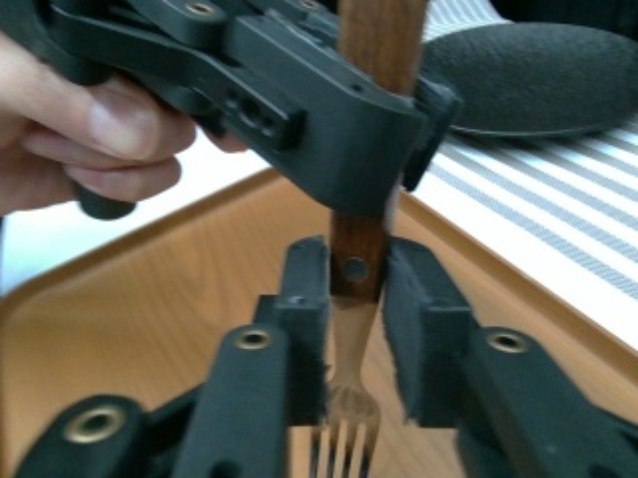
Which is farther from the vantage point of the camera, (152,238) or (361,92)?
(152,238)

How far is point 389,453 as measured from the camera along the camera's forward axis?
181 mm

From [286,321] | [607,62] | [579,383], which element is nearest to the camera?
[286,321]

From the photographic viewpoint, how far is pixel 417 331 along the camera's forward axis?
0.238 ft

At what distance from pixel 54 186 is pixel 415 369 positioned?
0.533 ft

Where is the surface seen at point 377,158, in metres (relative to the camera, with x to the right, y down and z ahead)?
(0.010, -0.014, 0.073)

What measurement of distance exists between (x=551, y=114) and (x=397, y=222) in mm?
155

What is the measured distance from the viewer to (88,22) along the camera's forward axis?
0.095 meters

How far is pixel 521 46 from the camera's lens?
0.415m

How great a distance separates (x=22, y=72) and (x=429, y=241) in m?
0.213

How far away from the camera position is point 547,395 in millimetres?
54

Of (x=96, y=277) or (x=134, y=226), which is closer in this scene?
(x=96, y=277)

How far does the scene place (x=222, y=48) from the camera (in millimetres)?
95

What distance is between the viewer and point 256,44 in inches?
3.43

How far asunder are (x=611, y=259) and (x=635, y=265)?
0.011 meters

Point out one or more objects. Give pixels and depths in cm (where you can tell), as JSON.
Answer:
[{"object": "tines", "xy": [339, 431]}, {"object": "handle", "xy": [359, 265], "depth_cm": 9.0}]

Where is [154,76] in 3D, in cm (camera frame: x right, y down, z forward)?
(-3.9, -3.8, 10.1)

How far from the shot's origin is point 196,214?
1.029 ft
